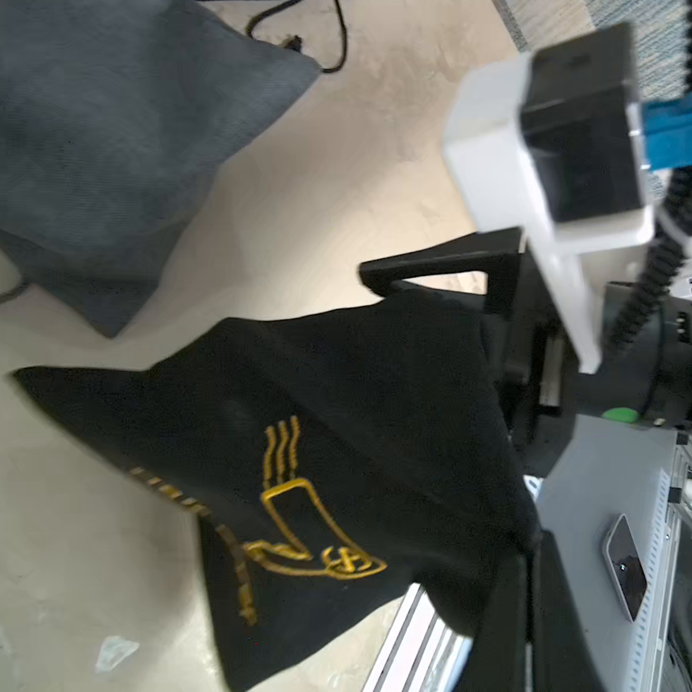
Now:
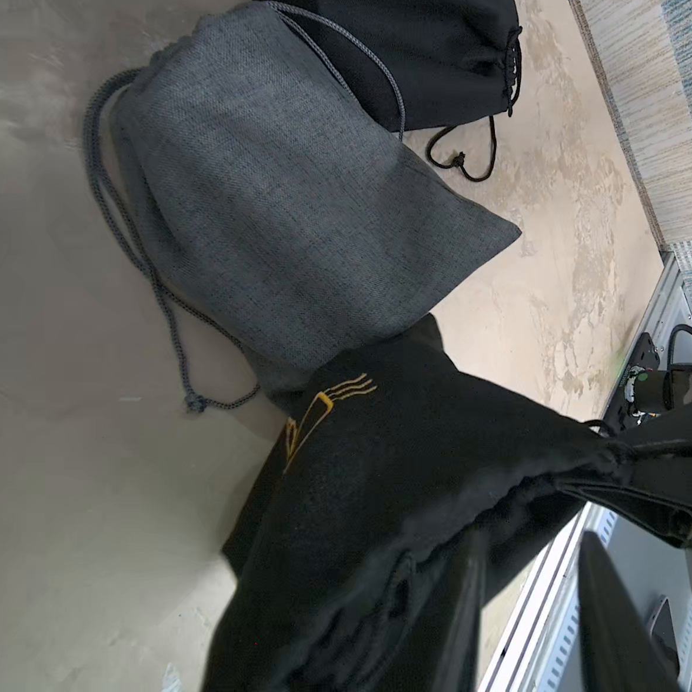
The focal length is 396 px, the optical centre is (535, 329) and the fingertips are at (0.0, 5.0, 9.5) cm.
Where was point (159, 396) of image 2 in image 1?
out of view
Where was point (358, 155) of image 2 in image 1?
out of view
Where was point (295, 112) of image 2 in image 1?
out of view
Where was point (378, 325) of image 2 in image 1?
[142, 178]
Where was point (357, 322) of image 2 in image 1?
[109, 174]
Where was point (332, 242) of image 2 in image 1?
[49, 74]
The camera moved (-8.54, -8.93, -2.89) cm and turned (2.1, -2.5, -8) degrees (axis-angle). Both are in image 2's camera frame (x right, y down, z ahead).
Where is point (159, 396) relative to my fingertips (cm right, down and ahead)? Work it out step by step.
Match in image 1: out of view, so can't triangulate
Estimated depth ≈ 22.3 cm
Right of the camera ≈ -21.2 cm
Down from the camera ≈ 3.6 cm
Offset = (right, down, depth) - fingertips = (-21.2, 3.6, 22.3) - (0.0, 5.0, 9.5) = (-21.2, -1.4, 12.8) cm
Between the fingers? no
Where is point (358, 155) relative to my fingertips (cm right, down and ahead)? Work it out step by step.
Match in image 1: out of view, so can't triangulate
Estimated depth ≈ 25.4 cm
Right of the camera ≈ -11.3 cm
Down from the camera ≈ -10.4 cm
Offset = (right, down, depth) - fingertips = (-11.3, -10.4, 25.4) - (0.0, 5.0, 9.5) = (-11.3, -15.4, 15.9) cm
Between the fingers? no
